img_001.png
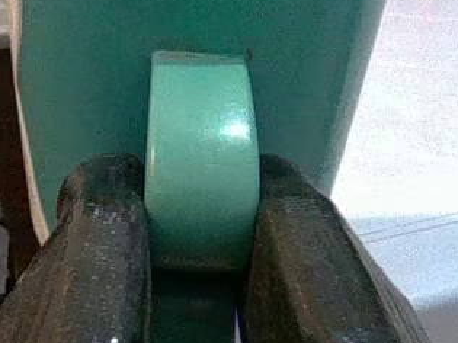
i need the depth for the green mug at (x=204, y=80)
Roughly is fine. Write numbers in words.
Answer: eighty-nine millimetres
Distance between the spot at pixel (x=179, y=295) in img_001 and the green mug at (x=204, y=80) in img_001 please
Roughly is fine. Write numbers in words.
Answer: thirty-two millimetres
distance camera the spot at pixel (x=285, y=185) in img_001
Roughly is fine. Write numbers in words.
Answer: eighty-three millimetres
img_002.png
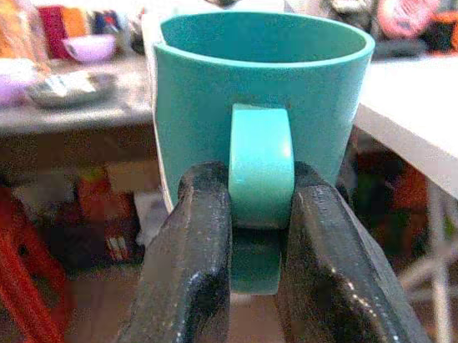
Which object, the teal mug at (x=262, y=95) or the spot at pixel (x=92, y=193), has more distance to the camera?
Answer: the spot at pixel (x=92, y=193)
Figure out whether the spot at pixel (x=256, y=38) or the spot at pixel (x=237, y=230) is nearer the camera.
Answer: the spot at pixel (x=237, y=230)
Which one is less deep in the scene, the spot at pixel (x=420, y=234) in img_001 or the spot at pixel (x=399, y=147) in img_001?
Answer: the spot at pixel (x=420, y=234) in img_001
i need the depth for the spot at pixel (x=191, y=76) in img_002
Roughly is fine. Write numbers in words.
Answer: ninety millimetres
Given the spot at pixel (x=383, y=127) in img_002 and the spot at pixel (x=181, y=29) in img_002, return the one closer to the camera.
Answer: the spot at pixel (x=181, y=29) in img_002
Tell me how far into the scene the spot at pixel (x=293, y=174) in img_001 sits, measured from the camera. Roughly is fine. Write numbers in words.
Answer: eighty-six millimetres
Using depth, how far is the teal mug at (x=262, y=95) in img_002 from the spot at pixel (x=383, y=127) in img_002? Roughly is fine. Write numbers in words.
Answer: four hundred six millimetres
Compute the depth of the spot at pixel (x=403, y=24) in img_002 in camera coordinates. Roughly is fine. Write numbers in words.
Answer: seven hundred seventy-four millimetres
